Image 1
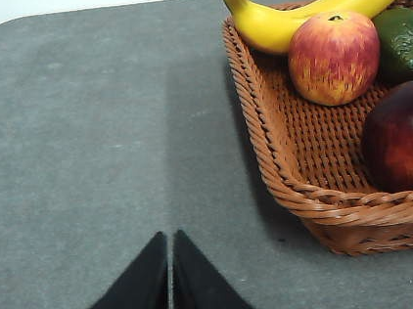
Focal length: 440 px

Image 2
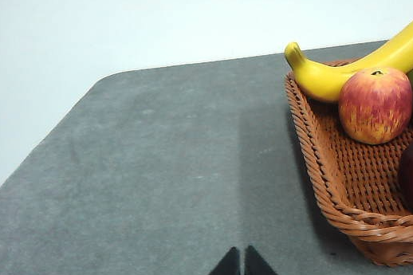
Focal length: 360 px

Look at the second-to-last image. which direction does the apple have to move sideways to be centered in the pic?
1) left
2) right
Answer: 1)
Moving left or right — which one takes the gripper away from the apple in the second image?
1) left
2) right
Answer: 1)
